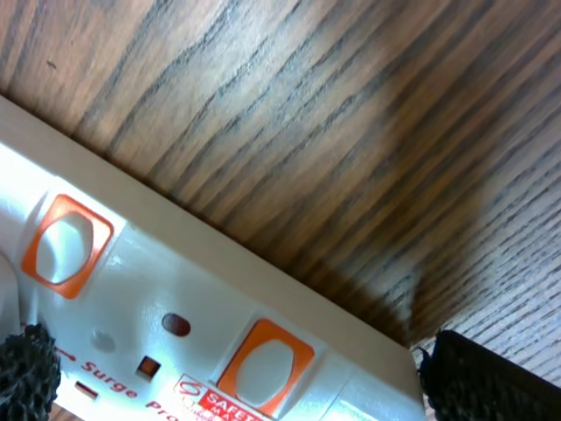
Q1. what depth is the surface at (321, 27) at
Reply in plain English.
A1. The estimated depth of the surface at (321, 27) from the camera is 8cm.

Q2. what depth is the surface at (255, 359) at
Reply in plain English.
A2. The surface at (255, 359) is at a depth of 9cm.

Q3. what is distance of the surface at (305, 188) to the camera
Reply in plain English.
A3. The distance from the camera to the surface at (305, 188) is 9cm.

